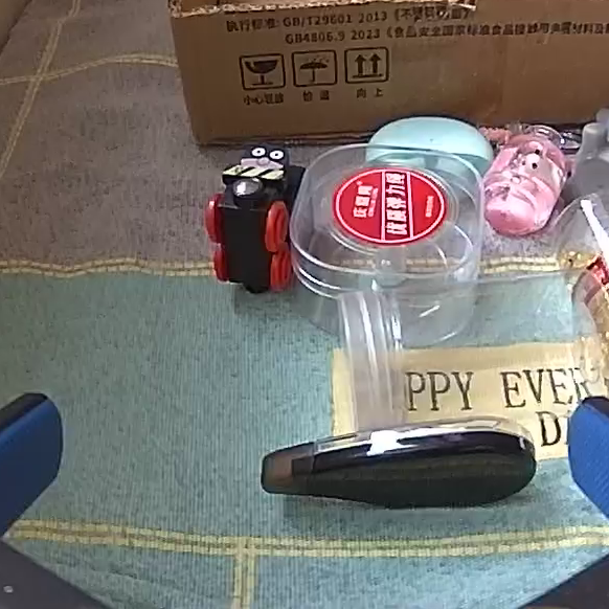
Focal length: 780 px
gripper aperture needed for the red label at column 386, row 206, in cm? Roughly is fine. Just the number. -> 4
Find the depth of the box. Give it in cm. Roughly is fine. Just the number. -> 35
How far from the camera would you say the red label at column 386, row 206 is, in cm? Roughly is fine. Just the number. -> 30
